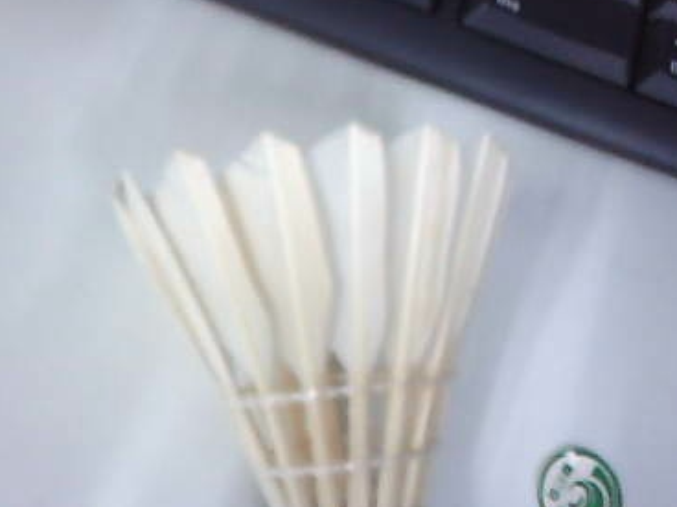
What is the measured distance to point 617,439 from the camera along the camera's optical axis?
0.565 feet

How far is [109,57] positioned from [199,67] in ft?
0.061

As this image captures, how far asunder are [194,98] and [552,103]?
0.075 metres

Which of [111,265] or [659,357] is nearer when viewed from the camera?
[111,265]

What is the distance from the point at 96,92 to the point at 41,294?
0.044 m

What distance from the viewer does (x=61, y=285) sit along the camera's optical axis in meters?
0.157

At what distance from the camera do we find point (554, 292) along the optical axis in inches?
7.10

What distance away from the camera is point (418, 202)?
0.405 feet

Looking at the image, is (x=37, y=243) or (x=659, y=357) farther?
(x=659, y=357)

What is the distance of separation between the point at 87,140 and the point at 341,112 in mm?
54

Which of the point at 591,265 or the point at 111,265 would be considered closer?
the point at 111,265

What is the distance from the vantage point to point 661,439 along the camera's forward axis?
174mm

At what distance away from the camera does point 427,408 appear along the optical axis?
13.4cm

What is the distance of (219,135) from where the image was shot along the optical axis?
17.5 centimetres

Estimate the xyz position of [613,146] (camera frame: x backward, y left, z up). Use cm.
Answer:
(-17.5, -5.8, 2.3)

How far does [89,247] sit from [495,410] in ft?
0.284

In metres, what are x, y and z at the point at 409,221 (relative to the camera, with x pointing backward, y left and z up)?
(-0.125, -0.011, 0.005)

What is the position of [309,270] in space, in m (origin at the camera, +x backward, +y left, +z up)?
(-0.122, 0.004, -0.003)

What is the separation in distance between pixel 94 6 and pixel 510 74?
8.9 centimetres

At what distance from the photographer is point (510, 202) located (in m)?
0.185

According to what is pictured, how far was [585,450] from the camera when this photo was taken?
0.170m
